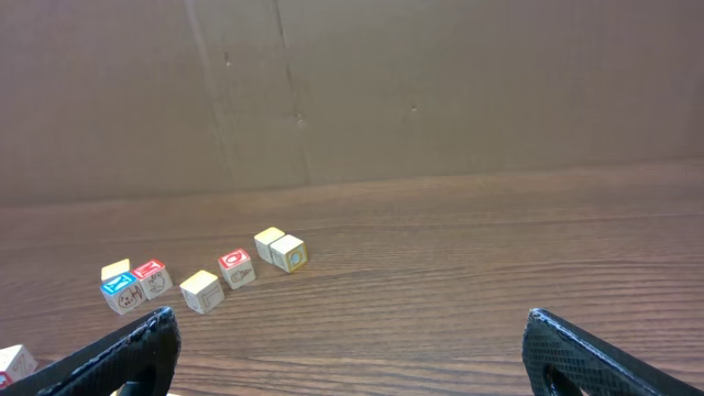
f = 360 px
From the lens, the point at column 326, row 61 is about 560 millimetres away.
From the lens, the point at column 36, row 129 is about 687 millimetres away.
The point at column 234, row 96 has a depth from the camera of 604 millimetres.
